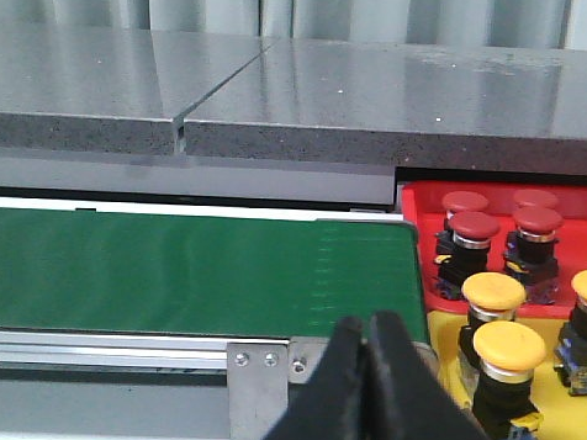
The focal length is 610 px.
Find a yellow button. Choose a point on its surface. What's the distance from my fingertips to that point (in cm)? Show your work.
Where the fingertips would meet: at (379, 363), depth ~ 11.7 cm
Yellow button: at (508, 345), depth ~ 31.7 cm
Forward = object depth - fingertip depth = 31.7 - 11.7 = 20.0 cm
Right of the fingertips ~ 7.3 cm
Down from the fingertips ~ 4.6 cm
Total distance = sqrt(forward**2 + right**2 + down**2) = sqrt(20.0**2 + 7.3**2 + 4.6**2) = 21.8 cm
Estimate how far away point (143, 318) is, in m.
0.337
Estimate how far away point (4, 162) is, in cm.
64.5
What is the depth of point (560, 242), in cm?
59.3
